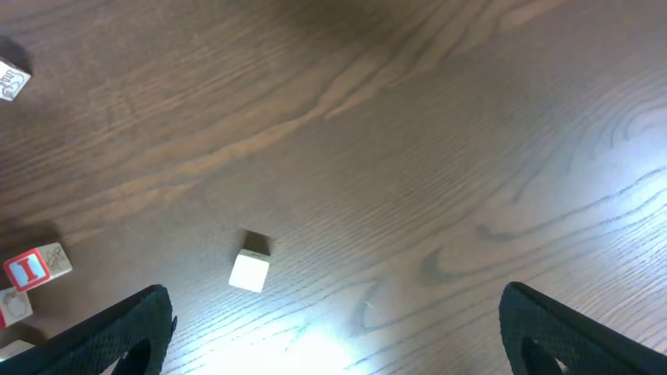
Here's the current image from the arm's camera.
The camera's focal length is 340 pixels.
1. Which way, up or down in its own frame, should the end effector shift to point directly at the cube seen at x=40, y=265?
In the end effector's frame, pointing straight at the cube seen at x=40, y=265 requires the gripper to move down.
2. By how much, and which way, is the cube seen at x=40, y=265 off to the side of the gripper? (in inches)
10.1 inches left, more or less.
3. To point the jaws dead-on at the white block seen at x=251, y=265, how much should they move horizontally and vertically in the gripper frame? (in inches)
The gripper should go 2.9 inches left and 5.0 inches down.
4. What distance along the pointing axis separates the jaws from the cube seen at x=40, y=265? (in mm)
Roughly 164 millimetres.
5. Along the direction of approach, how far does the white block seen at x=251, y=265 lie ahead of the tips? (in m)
0.184 metres.
